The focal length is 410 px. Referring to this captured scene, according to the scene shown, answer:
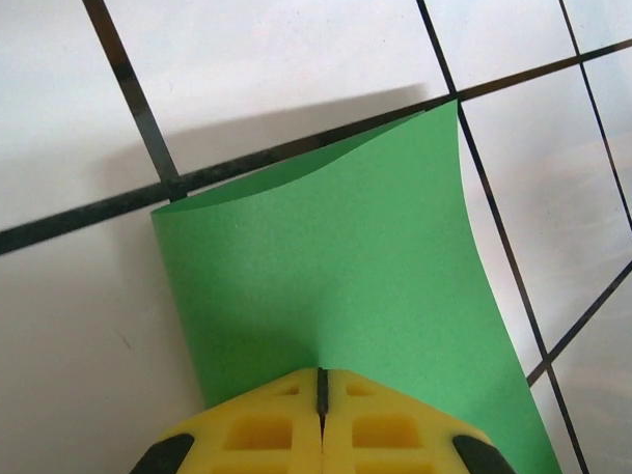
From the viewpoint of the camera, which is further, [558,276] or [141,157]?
[558,276]

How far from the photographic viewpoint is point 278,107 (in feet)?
0.332

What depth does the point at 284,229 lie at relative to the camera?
92 millimetres

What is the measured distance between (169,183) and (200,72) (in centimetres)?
2.7

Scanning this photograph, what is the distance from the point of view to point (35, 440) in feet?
0.224

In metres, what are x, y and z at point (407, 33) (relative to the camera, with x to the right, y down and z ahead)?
(0.029, -0.064, 0.129)

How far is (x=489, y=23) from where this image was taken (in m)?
0.154

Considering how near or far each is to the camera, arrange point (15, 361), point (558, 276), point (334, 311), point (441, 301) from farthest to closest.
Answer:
point (558, 276), point (441, 301), point (334, 311), point (15, 361)

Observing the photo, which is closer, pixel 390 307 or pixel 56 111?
pixel 56 111

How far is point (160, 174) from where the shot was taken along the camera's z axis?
8.4 cm

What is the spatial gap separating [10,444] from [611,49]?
0.282m

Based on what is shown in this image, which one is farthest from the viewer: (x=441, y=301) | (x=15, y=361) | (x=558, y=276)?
(x=558, y=276)

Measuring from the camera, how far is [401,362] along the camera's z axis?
0.369 ft

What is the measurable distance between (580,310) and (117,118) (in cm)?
17.7

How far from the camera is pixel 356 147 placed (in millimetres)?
106

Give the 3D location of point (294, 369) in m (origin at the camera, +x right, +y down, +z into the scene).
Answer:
(-0.005, 0.030, 0.093)

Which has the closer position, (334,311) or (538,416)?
(334,311)

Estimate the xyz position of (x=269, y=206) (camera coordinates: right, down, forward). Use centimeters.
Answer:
(-1.0, -0.7, 9.0)

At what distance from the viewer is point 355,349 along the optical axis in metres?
0.104

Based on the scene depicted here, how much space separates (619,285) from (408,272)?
0.132 m

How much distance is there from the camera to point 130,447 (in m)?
0.075

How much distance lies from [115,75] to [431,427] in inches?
3.45

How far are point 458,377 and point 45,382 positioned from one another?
4.21 inches
